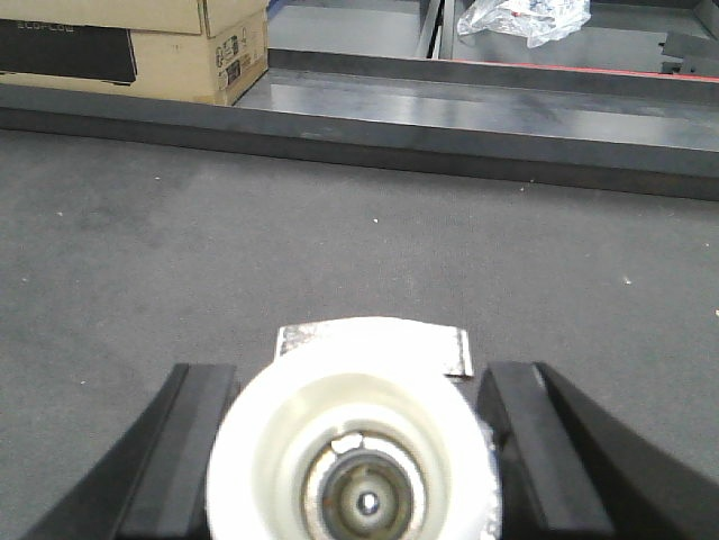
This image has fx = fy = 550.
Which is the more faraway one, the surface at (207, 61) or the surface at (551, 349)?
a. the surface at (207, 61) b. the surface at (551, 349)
a.
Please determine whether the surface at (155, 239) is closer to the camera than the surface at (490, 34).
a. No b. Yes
b.
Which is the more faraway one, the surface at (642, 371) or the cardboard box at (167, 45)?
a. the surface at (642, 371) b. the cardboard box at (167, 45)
b.
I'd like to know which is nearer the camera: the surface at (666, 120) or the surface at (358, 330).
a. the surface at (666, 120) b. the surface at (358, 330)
b.
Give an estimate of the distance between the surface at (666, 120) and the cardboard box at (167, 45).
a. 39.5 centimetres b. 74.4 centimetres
b.
